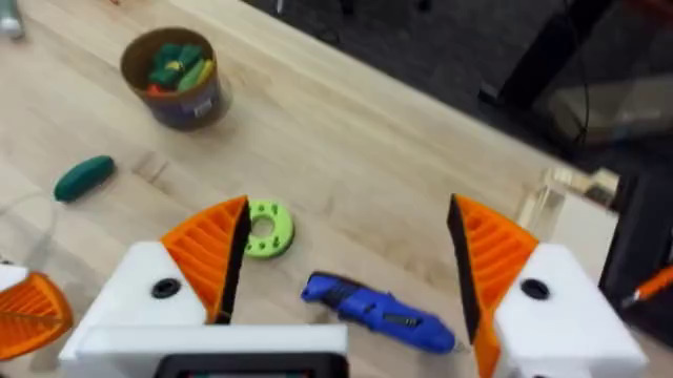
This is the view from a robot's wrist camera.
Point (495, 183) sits 63 centimeters from the camera.
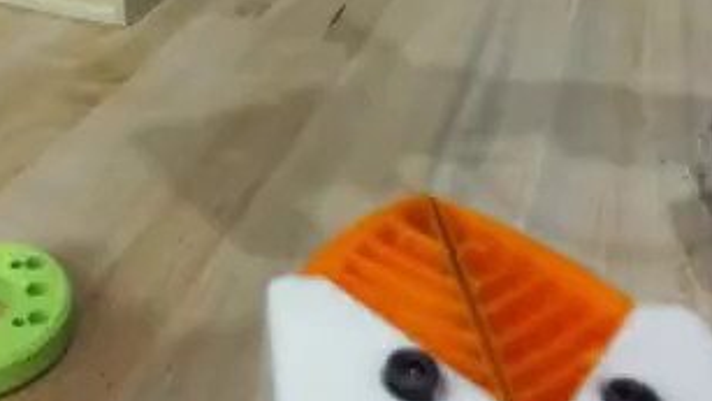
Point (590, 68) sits 64 centimeters from the camera.
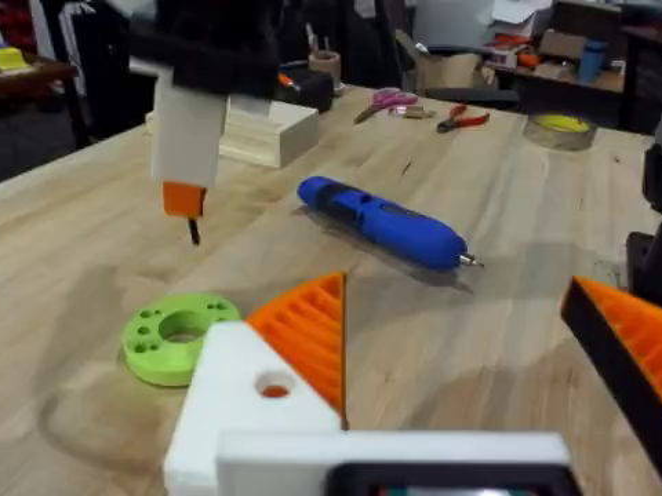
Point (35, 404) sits 34 centimeters from the camera.
